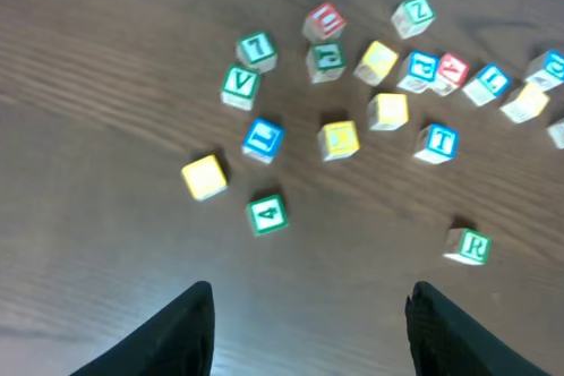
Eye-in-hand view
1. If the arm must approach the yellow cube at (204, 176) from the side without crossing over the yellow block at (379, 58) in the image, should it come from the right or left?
left
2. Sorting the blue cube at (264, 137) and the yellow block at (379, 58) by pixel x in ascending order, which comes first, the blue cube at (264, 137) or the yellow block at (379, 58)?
the blue cube
